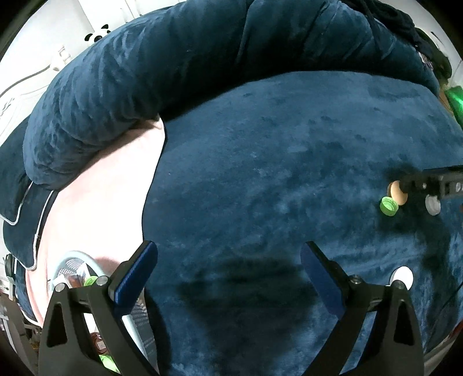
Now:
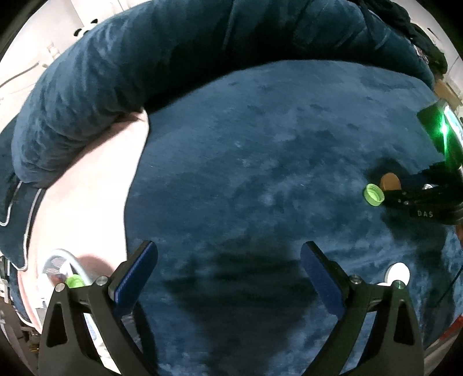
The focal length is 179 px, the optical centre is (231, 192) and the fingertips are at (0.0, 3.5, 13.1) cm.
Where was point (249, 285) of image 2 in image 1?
[262, 288]
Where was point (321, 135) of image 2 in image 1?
[331, 147]
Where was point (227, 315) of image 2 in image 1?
[234, 316]
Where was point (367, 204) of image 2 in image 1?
[375, 212]
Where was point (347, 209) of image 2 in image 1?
[355, 217]
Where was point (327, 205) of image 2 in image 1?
[337, 214]
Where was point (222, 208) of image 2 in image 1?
[240, 215]
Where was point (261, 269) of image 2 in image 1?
[275, 273]
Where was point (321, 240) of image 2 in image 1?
[331, 245]
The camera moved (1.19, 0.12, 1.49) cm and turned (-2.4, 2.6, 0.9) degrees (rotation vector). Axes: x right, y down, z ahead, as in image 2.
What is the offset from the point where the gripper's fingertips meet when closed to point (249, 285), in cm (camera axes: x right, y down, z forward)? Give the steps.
In image 1: (262, 288)
Lens distortion: too large to triangulate
Depth ≈ 17.7 cm
Right of the camera ≈ 2.1 cm
Down from the camera ≈ 10.2 cm
Offset = (right, down, depth) - fingertips = (2.1, 10.2, 17.7) - (0.0, 3.5, 13.1) = (2.1, 6.7, 4.6) cm
Between the fingers? no
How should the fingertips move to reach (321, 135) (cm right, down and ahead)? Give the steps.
In image 1: (331, 147)
Lens distortion: too large to triangulate
Depth ≈ 24.3 cm
Right of the camera ≈ 14.1 cm
Down from the camera ≈ -8.9 cm
Offset = (right, down, depth) - fingertips = (14.1, -8.9, 24.3) - (0.0, 3.5, 13.1) = (14.1, -12.4, 11.2) cm
Between the fingers? no
